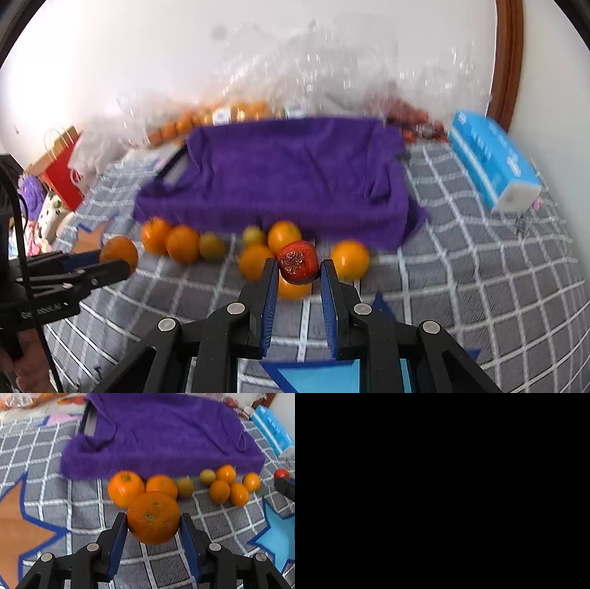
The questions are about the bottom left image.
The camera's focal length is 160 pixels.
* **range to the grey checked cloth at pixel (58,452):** 21.1 centimetres
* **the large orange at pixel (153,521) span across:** 3.6 centimetres
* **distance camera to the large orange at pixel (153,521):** 9.7 centimetres
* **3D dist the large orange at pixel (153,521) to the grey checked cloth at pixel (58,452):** 19.6 centimetres
